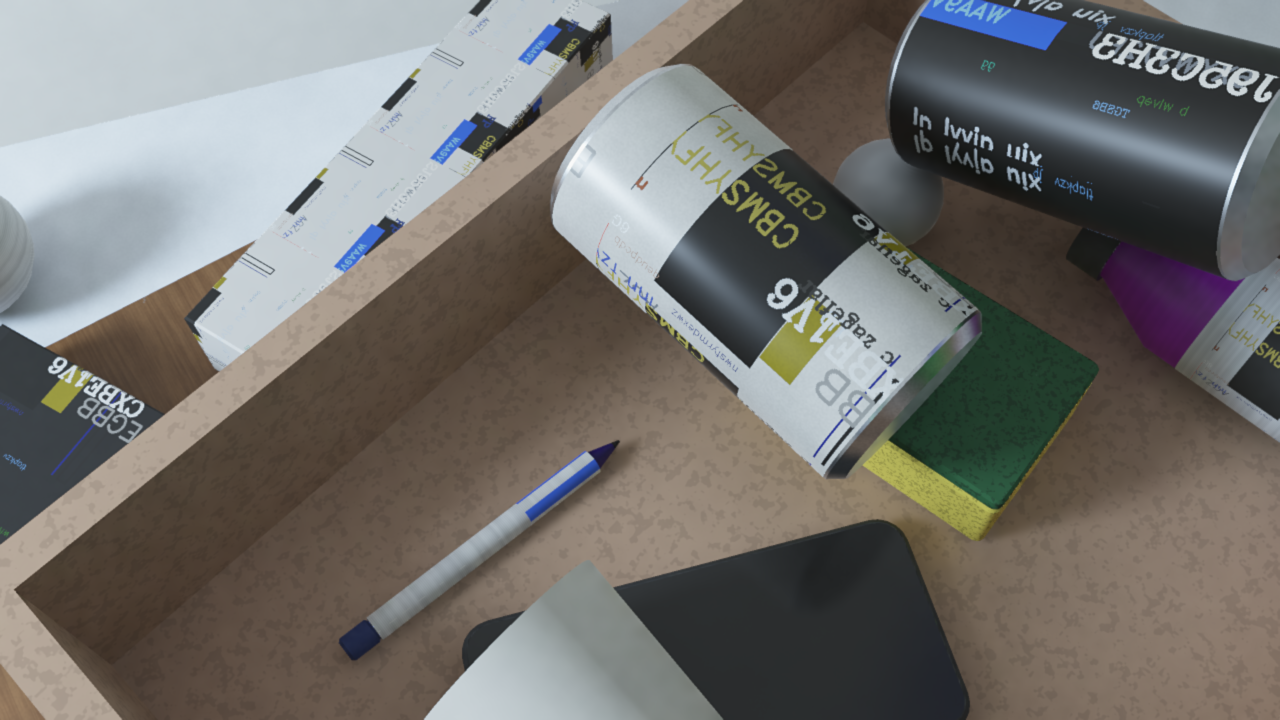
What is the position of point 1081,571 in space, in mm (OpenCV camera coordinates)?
(143, 69, 426)

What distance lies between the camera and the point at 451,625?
1.379 feet

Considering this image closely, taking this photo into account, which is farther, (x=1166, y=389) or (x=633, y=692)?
(x=1166, y=389)

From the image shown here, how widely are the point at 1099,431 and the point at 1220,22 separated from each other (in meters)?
0.209

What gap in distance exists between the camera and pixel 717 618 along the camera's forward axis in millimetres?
412

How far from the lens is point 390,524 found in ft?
1.435

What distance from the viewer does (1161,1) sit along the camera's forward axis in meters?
0.553

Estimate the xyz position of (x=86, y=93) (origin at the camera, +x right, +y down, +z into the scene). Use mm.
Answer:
(-354, -171, 842)

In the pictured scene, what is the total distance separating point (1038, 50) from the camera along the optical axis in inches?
15.49

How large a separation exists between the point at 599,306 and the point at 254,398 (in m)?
0.140

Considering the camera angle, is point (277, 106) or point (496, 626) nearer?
point (496, 626)

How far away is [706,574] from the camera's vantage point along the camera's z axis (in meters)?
0.419

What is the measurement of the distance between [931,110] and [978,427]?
0.101 metres

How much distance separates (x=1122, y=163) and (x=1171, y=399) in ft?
0.380

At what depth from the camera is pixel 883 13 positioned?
1.738 ft

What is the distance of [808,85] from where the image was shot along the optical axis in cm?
52.6

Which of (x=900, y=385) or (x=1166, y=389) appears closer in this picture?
(x=900, y=385)
